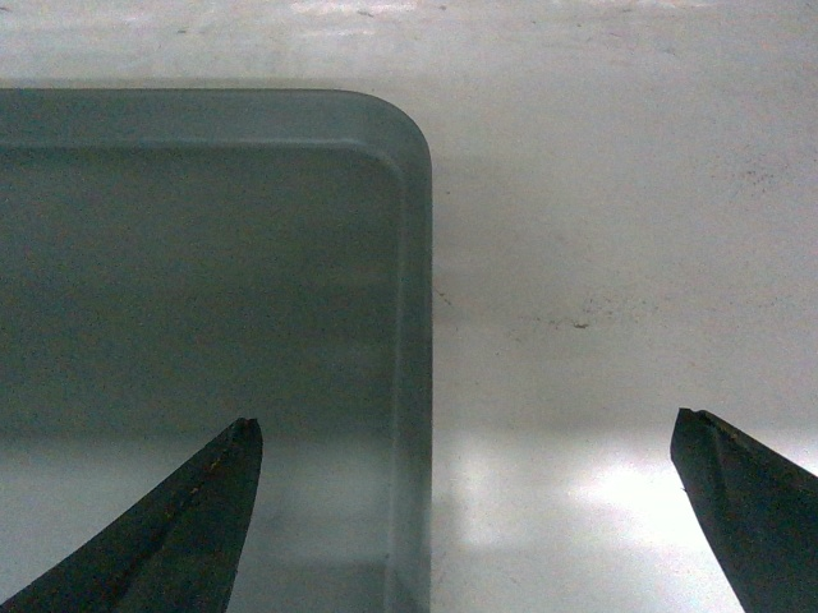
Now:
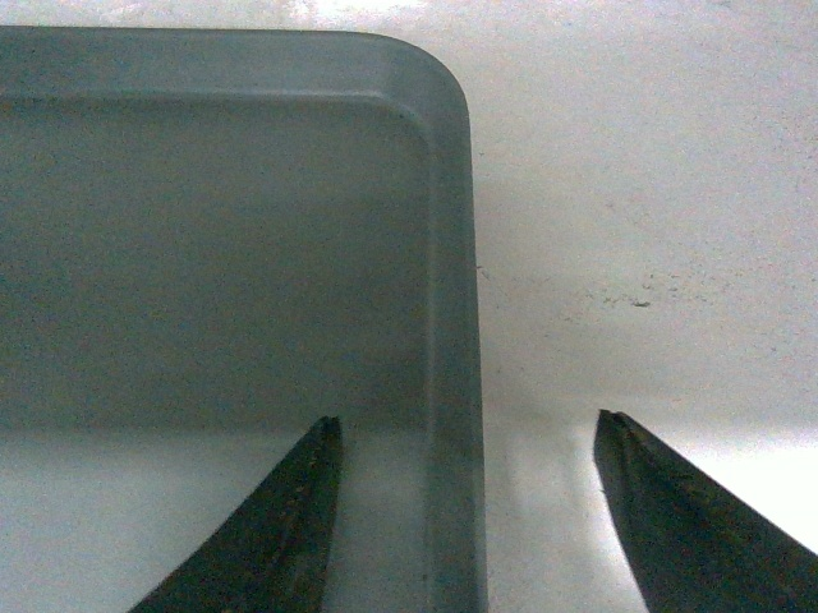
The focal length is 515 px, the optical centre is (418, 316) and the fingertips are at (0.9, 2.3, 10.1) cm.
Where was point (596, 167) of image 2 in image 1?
[548, 204]
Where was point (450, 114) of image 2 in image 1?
[415, 158]
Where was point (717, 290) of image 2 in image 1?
[647, 312]
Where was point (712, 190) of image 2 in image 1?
[648, 223]
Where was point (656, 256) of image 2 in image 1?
[596, 282]
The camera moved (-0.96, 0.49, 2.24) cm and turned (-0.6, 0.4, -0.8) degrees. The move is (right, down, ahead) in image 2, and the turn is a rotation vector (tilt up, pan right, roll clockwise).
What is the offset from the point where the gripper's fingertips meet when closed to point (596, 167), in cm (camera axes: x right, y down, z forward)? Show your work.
In image 1: (548, 204)
Lens distortion: small
With the camera's turn undone = (548, 204) rotated by (0.6, -0.4, 0.8) degrees = (546, 200)
Parallax in x = 546 − 596 = -50 px
Pixels from centre = 546 − 418 = 128 px
Depth = (focal length × move right − pixels from centre × move ahead) ÷ parallax = (515 × (-0.96) − 128 × 2.24) ÷ (-50) = (-494.4 − 286.72) ÷ (-50) = -781.12 ÷ (-50) = 15.6 cm
Right of the camera = (x − centre x) × depth ÷ focal length = (596 − 418) × 15.6 ÷ 515 = 5.4 cm
Down from the camera = (y − centre y) × depth ÷ focal length = (167 − 316) × 15.6 ÷ 515 = -4.5 cm
From the fingertips = (right, down, depth) − fingertips = (5.4, -4.5, 15.6) − (0.9, 2.3, 10.1) = (4.5, -6.8, 5.5) cm
Between the fingers? no
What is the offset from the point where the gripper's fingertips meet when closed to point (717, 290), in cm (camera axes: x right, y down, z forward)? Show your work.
In image 1: (647, 312)
Lens distortion: small
With the camera's turn undone = (647, 312) rotated by (0.6, -0.4, 0.8) degrees = (643, 310)
Parallax in x = 643 − 717 = -74 px
Pixels from centre = 643 − 418 = 225 px
Depth = (focal length × move right − pixels from centre × move ahead) ÷ parallax = (515 × (-0.96) − 225 × 2.24) ÷ (-74) = (-494.4 − 504) ÷ (-74) = -998.4 ÷ (-74) = 13.5 cm
Right of the camera = (x − centre x) × depth ÷ focal length = (717 − 418) × 13.5 ÷ 515 = 7.8 cm
Down from the camera = (y − centre y) × depth ÷ focal length = (290 − 316) × 13.5 ÷ 515 = -0.7 cm
From the fingertips = (right, down, depth) − fingertips = (7.8, -0.7, 13.5) − (0.9, 2.3, 10.1) = (6.9, -3.0, 3.4) cm
Between the fingers? no
